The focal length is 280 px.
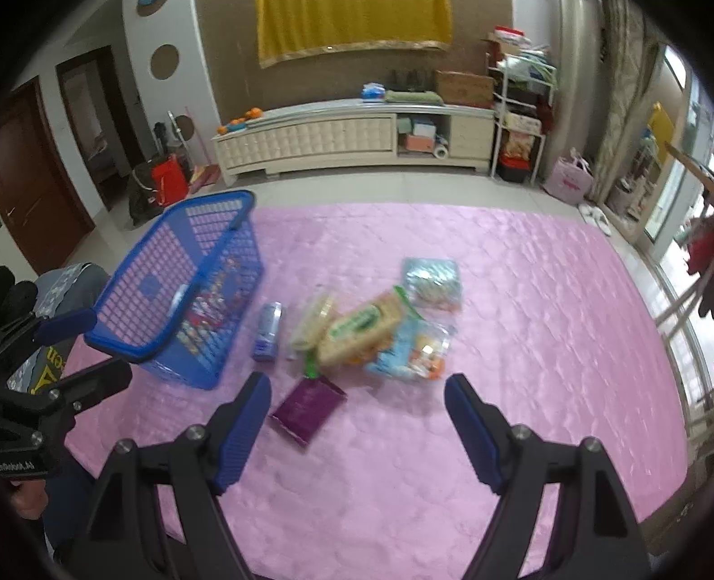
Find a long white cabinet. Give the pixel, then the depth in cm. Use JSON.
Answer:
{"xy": [311, 136], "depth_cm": 141.4}

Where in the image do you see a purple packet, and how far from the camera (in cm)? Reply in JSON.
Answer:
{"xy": [309, 407], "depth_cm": 26.6}

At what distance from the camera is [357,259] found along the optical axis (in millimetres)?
419

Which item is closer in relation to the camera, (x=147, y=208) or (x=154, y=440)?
(x=154, y=440)

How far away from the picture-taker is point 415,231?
455mm

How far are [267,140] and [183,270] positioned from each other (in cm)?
136.1

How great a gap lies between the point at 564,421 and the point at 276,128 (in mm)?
1729

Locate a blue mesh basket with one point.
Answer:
[176, 222]

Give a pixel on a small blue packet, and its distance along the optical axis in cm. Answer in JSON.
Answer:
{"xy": [268, 330], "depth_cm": 32.2}

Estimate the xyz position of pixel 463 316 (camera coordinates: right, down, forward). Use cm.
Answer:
(13.7, 3.4, 33.5)

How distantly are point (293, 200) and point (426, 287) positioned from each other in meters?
1.243

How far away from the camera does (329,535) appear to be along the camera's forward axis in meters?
0.179

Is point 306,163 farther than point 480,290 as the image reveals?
Yes

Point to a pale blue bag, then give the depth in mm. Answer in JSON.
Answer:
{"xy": [430, 278], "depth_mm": 337}

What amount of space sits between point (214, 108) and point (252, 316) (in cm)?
196.1

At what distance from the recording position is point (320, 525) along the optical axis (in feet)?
0.611

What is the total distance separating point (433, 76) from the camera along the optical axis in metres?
1.314

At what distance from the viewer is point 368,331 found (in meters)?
0.286

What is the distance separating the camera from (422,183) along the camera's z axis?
142.5 cm

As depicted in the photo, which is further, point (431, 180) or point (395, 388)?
point (431, 180)

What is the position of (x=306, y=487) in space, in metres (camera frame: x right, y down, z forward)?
(-0.049, 0.190, 0.213)

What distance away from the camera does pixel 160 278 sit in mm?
350

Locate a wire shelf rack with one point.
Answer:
(523, 109)
